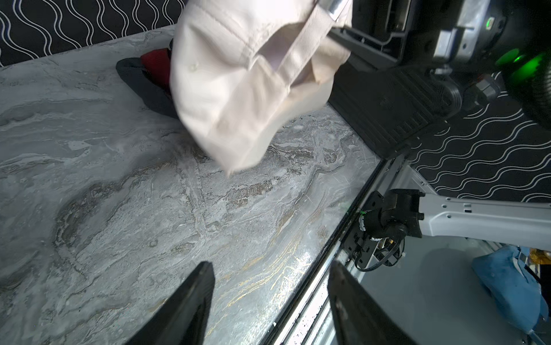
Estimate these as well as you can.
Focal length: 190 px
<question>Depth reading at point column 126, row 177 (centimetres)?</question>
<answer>Maybe 37.1cm.</answer>
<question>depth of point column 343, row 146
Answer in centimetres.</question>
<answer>Roughly 58.3cm from the viewpoint.</answer>
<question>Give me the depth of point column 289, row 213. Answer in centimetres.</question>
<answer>44.7cm from the camera.</answer>
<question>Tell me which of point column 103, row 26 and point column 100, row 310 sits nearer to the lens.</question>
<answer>I'd say point column 100, row 310.</answer>
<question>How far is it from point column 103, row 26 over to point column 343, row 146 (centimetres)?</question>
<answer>approx 69.2cm</answer>
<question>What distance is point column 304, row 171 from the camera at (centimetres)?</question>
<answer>It's 50.5cm away.</answer>
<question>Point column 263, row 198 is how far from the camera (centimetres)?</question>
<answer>Looks like 44.1cm.</answer>
